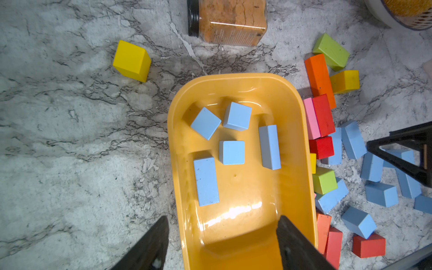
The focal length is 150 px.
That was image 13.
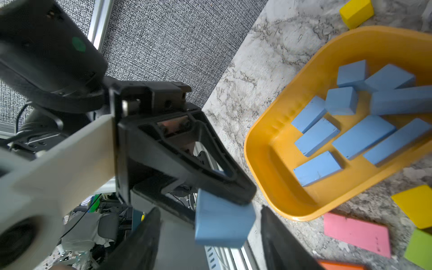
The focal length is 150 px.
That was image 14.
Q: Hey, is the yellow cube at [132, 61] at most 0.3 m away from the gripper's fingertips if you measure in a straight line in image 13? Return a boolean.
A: true
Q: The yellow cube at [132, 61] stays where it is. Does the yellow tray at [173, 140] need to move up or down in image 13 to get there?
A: up
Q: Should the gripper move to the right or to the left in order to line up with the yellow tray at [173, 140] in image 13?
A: left
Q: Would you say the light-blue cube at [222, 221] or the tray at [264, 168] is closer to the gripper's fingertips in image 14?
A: the light-blue cube
